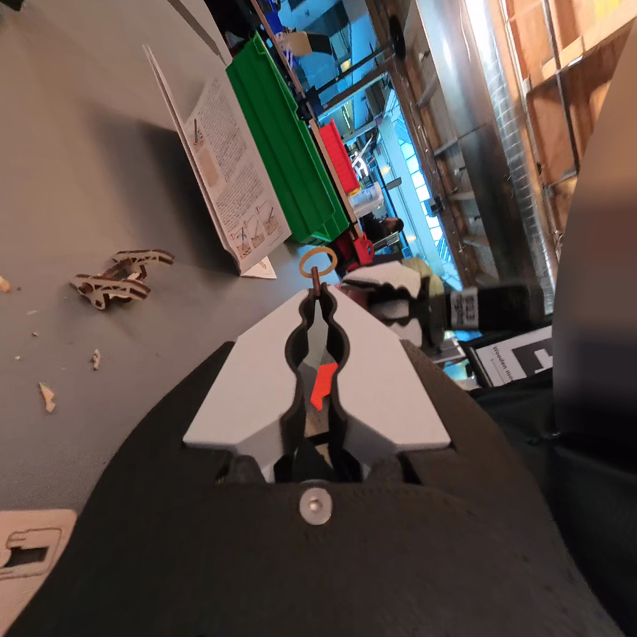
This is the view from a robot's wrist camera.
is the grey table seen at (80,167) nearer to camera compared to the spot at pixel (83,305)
No.

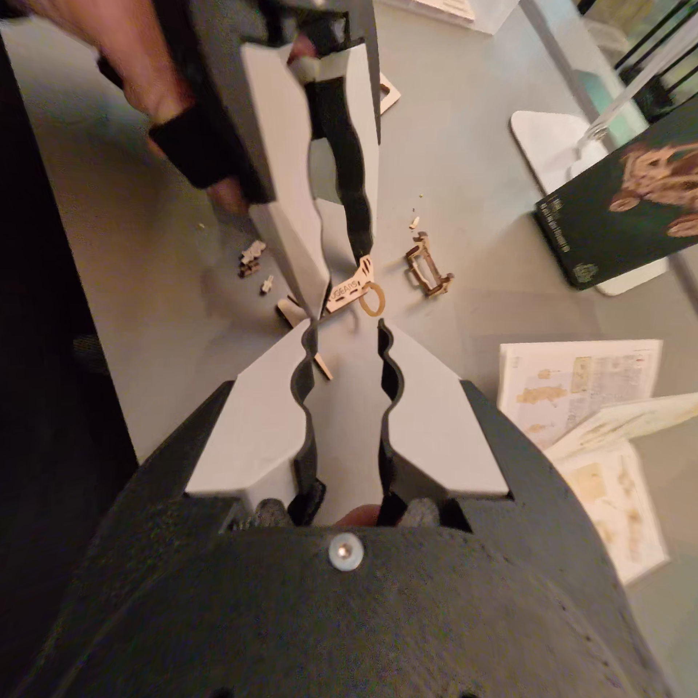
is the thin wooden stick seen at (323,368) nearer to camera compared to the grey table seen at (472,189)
Yes.

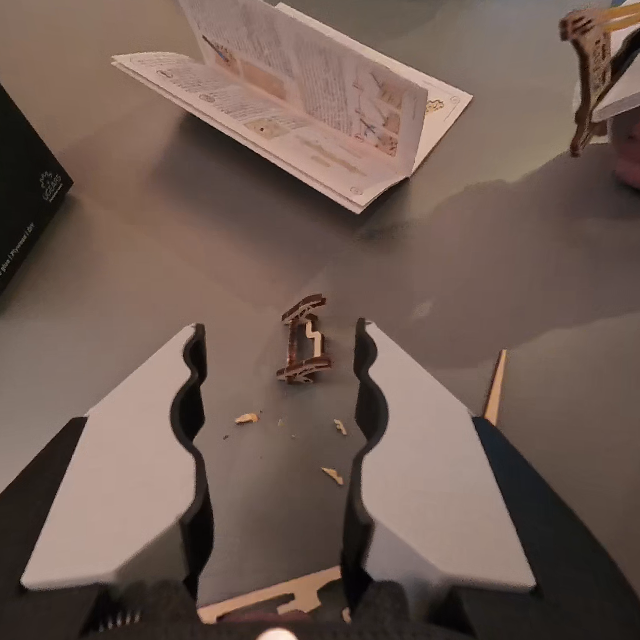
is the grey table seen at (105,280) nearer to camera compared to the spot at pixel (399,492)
No.

